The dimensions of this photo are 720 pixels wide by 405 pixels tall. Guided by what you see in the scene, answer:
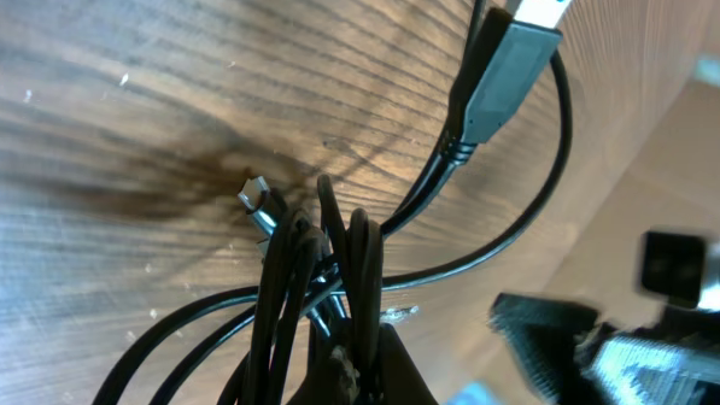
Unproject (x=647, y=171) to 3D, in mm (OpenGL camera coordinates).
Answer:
(605, 65, -799)

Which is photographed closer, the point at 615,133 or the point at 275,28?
the point at 275,28

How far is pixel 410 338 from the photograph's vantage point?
37.9cm

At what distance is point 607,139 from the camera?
1.693 ft

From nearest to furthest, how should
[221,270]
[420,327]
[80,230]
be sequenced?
[80,230] < [221,270] < [420,327]

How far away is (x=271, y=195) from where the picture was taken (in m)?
0.15

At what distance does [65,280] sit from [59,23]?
7.2 cm

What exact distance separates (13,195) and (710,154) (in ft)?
3.31

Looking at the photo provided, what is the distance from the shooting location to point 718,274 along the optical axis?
0.20m

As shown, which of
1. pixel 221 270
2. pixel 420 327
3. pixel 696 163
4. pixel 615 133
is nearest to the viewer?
pixel 221 270

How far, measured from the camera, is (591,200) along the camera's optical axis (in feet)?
2.28

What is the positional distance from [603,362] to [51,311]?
0.20 meters

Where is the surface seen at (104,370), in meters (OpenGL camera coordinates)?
(-0.093, -0.061, -0.144)

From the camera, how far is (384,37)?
150mm

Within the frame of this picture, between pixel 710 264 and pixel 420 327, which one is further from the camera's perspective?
pixel 420 327

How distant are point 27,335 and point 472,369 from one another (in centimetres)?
78.2

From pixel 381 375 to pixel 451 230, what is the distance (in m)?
0.25

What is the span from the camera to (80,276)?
119mm

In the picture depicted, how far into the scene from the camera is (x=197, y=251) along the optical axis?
0.14 m

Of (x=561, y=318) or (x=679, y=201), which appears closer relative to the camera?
(x=561, y=318)

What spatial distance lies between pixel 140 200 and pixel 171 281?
0.126ft

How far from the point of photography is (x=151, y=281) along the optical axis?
0.452 feet

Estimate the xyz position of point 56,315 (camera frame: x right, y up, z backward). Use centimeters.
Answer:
(-9.2, -3.4, -12.1)
